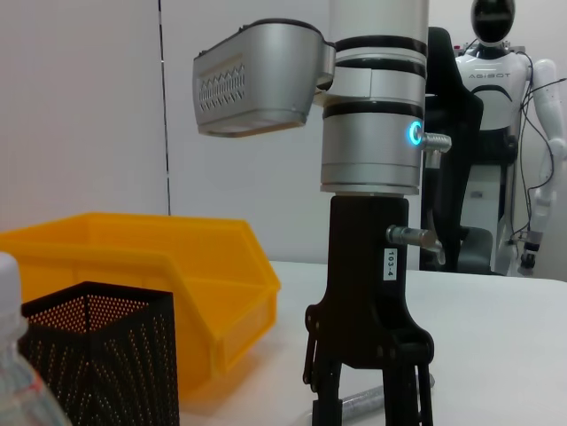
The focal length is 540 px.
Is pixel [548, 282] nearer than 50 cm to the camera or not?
no
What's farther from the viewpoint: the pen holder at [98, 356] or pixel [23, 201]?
Looks like pixel [23, 201].
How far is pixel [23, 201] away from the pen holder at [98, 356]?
Roughly 38 cm.
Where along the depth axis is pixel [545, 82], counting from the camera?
Roughly 208 cm from the viewpoint.
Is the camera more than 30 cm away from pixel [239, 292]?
yes
